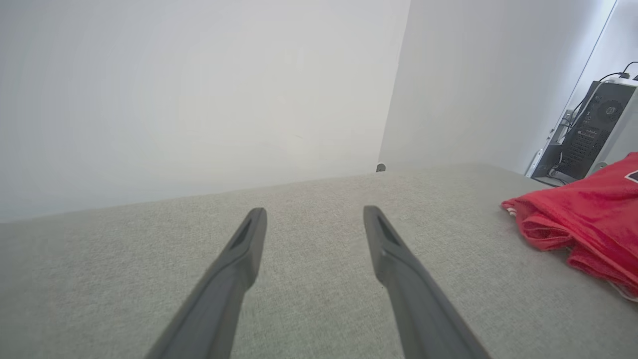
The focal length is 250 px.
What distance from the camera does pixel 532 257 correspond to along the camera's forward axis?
9.72 inches

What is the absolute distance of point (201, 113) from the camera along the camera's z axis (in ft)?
1.521

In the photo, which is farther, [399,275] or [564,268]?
[564,268]

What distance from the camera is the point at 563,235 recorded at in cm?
25.0

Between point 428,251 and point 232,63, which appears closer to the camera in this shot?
point 428,251

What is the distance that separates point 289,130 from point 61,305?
451 mm

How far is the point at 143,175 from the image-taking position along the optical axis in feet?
1.515

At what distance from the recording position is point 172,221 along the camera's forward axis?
0.264 meters

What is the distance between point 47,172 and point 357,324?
54.9 cm

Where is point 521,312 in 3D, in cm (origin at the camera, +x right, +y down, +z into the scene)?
(16.2, 11.5, 18.8)

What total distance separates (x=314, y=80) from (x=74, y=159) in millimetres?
466

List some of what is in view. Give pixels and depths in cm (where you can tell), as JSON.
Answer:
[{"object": "garment", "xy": [588, 214]}, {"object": "white wall", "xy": [199, 99], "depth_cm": 45.3}, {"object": "counter", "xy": [124, 259], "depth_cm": 21.0}, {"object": "dark computer tower", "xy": [593, 130]}]

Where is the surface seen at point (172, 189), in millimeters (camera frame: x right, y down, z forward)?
(-299, 41, 494)

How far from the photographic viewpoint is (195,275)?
19.7 cm

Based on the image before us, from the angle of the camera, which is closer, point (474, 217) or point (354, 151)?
point (474, 217)

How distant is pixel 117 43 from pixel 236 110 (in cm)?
20.6

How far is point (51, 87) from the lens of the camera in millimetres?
355

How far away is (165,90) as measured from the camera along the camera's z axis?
1.389 ft
